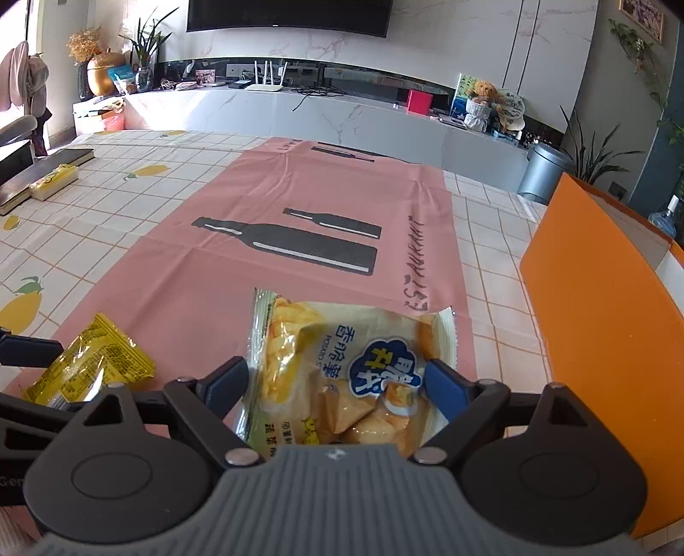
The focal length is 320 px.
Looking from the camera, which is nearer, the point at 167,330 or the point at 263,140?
the point at 167,330

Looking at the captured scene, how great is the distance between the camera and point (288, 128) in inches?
61.81

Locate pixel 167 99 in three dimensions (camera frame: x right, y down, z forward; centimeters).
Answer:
(-103.9, -115.6, 150.3)

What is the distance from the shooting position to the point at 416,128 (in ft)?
4.835

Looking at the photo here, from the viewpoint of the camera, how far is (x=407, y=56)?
1.403 m

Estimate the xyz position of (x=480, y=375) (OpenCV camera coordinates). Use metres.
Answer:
(0.097, 0.059, 0.198)

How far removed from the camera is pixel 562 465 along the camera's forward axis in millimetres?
45

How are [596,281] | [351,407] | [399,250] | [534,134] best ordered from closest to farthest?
[351,407] → [596,281] → [399,250] → [534,134]

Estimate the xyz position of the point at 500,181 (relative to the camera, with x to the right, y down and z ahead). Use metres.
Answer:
(0.893, -0.591, 1.536)

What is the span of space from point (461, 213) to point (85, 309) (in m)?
0.412

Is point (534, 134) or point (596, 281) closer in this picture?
point (596, 281)

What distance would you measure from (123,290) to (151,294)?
28mm

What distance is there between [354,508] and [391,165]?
48.8 centimetres

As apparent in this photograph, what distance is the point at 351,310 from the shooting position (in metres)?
0.125

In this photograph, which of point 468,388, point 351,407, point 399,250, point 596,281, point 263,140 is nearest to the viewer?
point 468,388

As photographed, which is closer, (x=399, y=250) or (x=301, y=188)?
(x=399, y=250)

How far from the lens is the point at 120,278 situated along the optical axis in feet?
0.714

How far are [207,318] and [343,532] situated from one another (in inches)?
7.46

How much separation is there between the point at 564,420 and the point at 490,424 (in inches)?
0.96

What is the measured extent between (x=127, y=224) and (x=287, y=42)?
1.790 meters

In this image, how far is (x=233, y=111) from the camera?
1534 mm

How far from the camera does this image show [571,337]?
0.197 meters

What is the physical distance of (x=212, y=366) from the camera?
7.01 inches
